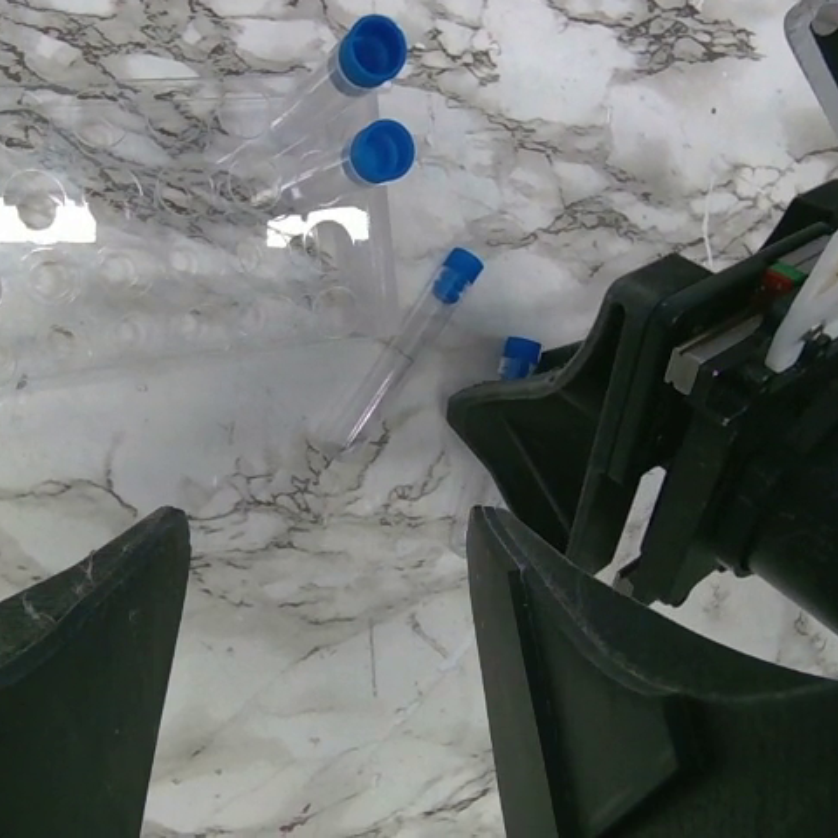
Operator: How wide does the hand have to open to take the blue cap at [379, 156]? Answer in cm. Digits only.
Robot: 1.5
